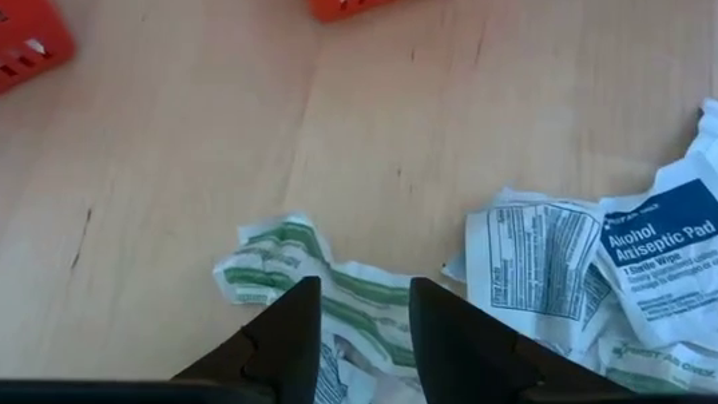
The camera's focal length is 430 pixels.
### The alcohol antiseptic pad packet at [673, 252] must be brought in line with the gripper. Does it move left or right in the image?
Left

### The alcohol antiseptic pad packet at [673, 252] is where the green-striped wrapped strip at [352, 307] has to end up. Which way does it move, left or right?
Right

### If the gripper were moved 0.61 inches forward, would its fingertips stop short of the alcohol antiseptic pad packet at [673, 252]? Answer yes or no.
Yes

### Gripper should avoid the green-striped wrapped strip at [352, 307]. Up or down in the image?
Up

